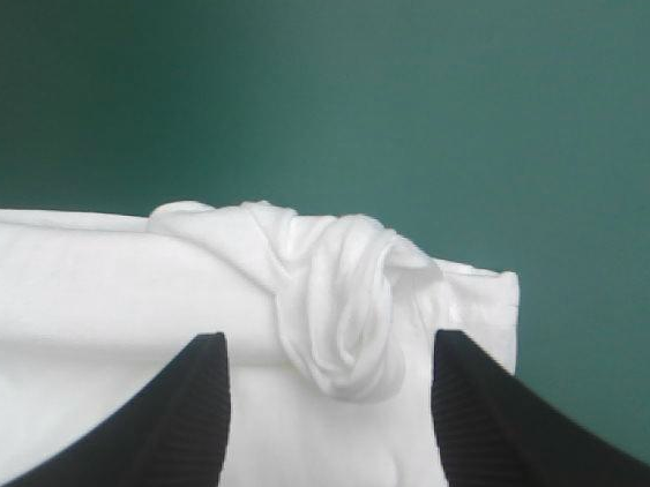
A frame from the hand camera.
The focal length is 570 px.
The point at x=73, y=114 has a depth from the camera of 24.9 cm.
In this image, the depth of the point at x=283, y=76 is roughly 24.1 cm.
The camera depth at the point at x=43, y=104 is 25.1 cm.
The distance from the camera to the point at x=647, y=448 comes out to 22.0 cm.
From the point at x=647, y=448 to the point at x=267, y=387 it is 14.5 cm.
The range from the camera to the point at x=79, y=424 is 23.7 cm.
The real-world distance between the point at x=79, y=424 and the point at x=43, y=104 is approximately 13.8 cm.
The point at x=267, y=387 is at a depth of 23.1 cm.
